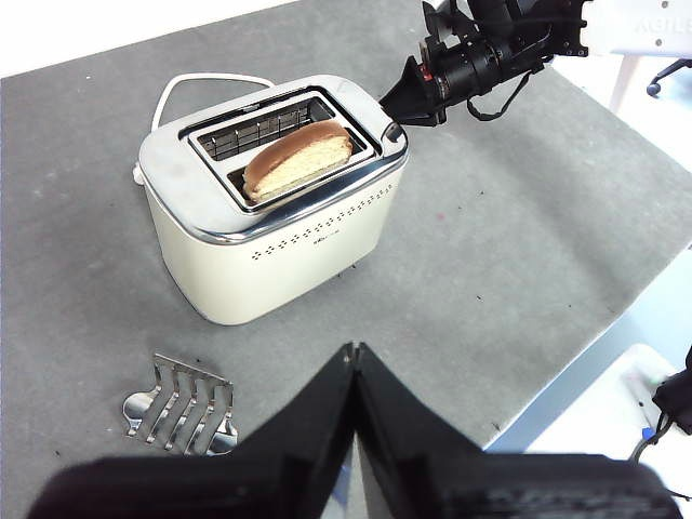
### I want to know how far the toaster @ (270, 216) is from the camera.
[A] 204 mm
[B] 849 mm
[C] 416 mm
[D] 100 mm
[C] 416 mm

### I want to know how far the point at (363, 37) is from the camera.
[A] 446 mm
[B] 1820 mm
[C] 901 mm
[C] 901 mm

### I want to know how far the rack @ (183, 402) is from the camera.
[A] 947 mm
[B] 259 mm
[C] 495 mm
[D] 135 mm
[C] 495 mm

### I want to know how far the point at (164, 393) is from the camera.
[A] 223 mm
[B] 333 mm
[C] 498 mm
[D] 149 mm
[C] 498 mm

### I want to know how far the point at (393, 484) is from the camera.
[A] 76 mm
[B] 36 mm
[A] 76 mm

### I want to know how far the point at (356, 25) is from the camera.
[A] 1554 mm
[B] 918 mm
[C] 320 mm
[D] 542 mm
[B] 918 mm

